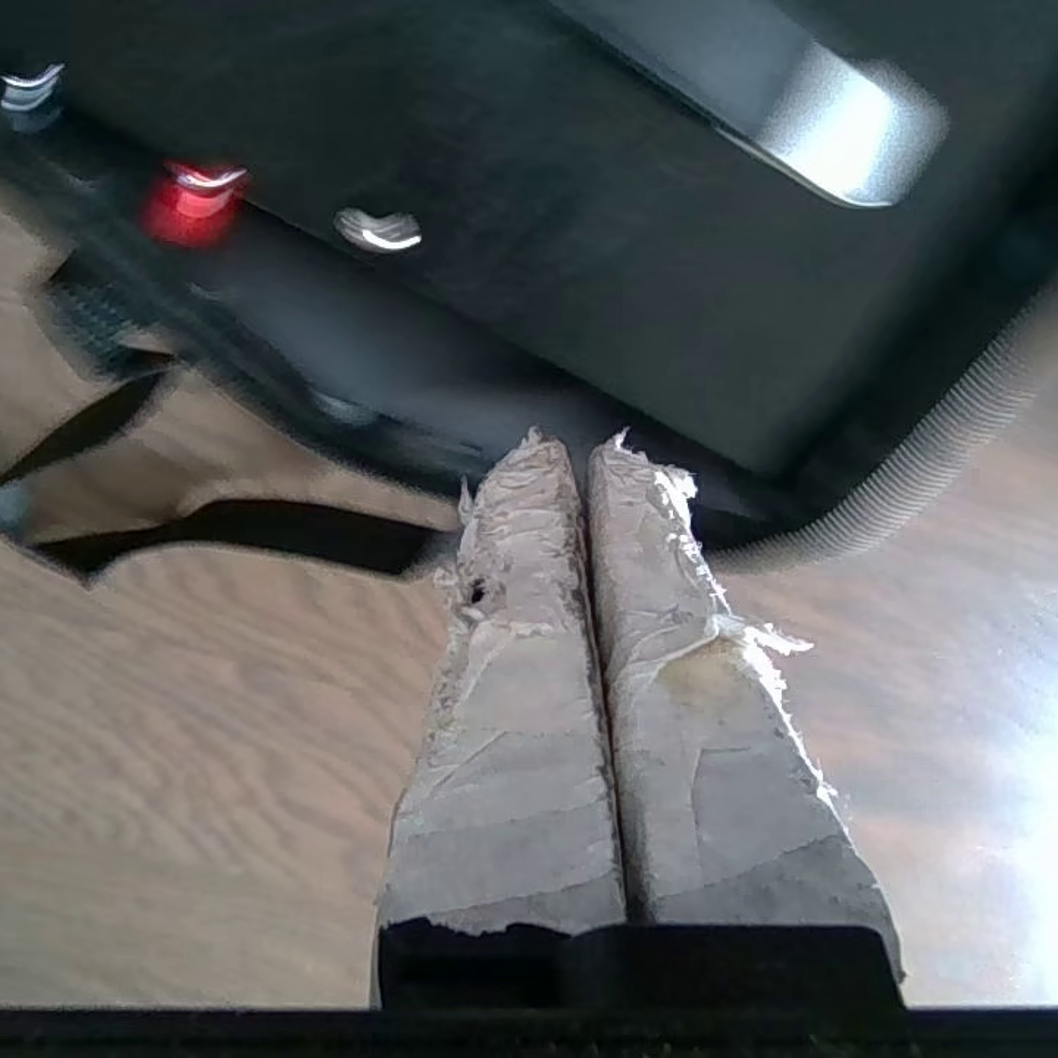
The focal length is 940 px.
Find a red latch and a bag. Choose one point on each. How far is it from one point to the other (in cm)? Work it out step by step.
Red latch: pixel (194, 196), depth ≈ 21.9 cm
Bag: pixel (691, 222), depth ≈ 23.9 cm
Difference in the image plane ≈ 12.0 cm
Depth difference = 23.9 − 21.9 = 2.0 cm
Total distance = √(difference in the image plane² + depth difference²) = √(12.0² + 2.0²) = 12.2 cm
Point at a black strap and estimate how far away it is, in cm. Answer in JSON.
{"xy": [287, 526], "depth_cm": 39.5}
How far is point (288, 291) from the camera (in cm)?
22.7
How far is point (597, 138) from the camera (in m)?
0.23
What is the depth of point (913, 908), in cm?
55.2
